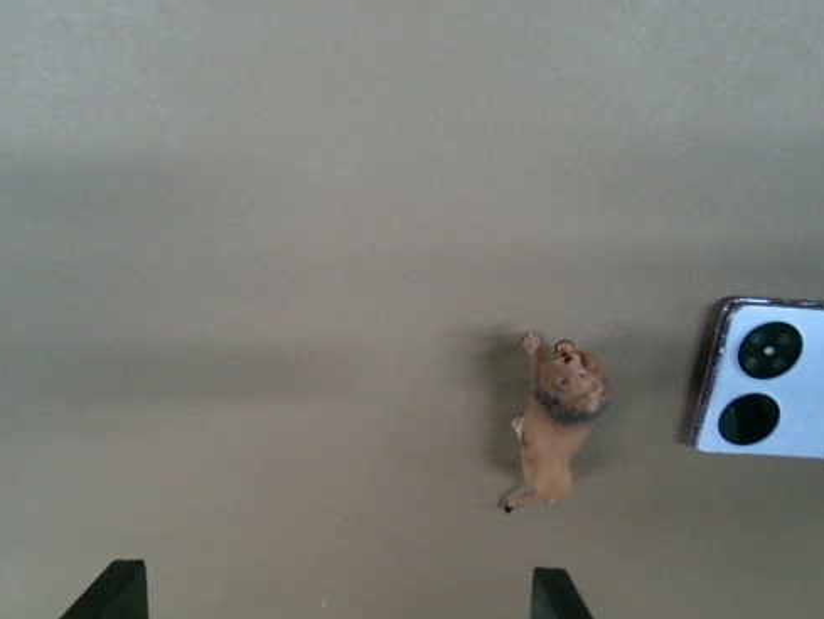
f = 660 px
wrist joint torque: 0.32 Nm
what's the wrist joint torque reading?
the wrist joint torque is 0.32 Nm.
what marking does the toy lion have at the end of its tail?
the tip of its tail is dark, almost black.
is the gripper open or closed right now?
it's open, with a wide gap between the two dark fingers.
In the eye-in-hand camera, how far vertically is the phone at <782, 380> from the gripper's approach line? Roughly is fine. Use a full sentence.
For the arm to point straight at the phone at <782, 380>, its up/down shift in the gripper's own frame is 0.04 m up.
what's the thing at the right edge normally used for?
it looks like a phone, so it's used for calls, messages and taking photos.
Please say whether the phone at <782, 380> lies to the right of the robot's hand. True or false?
true
